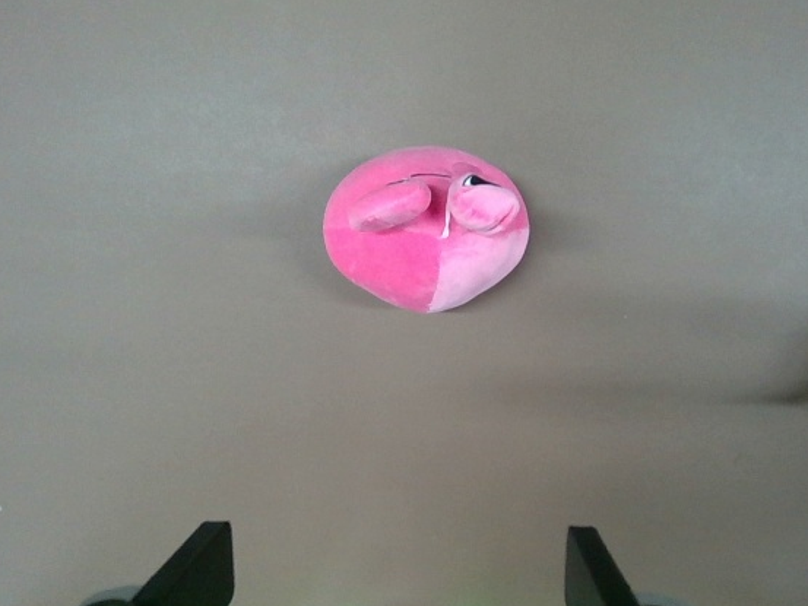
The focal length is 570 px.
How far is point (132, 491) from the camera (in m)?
0.68
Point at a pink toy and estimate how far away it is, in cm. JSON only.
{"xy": [425, 224], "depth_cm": 44.5}
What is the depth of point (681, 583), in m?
0.69
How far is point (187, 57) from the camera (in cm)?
55.7
